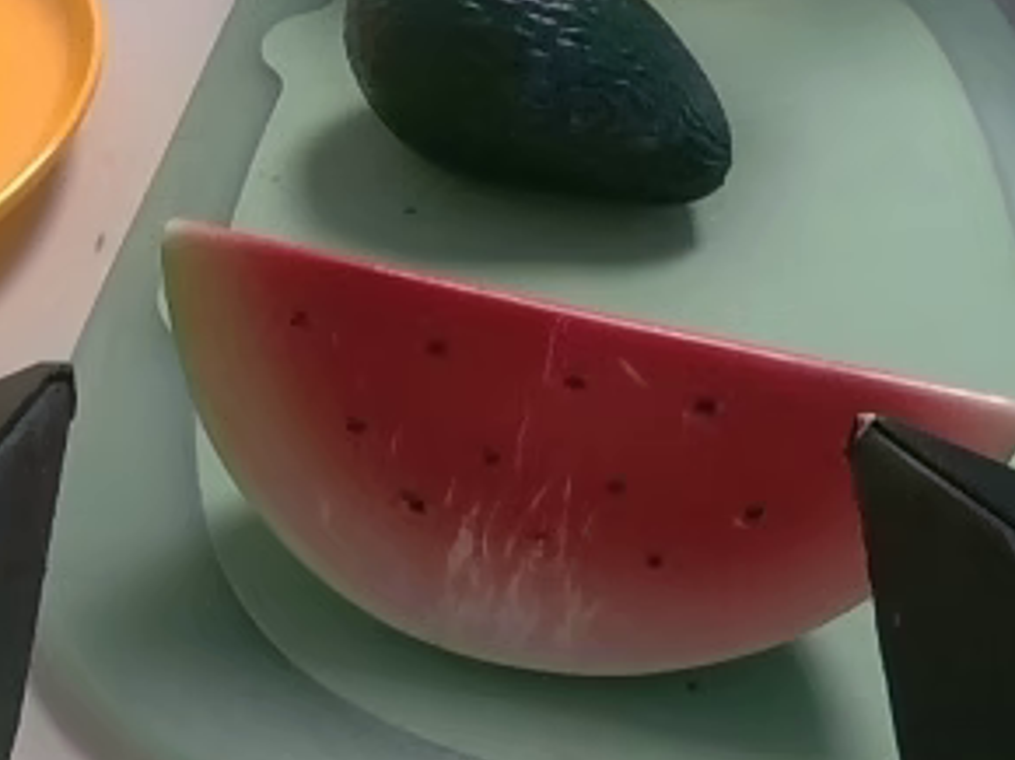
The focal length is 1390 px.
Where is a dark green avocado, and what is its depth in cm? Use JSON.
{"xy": [512, 61], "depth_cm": 29.0}
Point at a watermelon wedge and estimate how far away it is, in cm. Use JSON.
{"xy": [544, 485], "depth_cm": 21.0}
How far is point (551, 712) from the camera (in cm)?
23.1
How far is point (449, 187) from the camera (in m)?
0.322
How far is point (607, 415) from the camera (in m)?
0.204
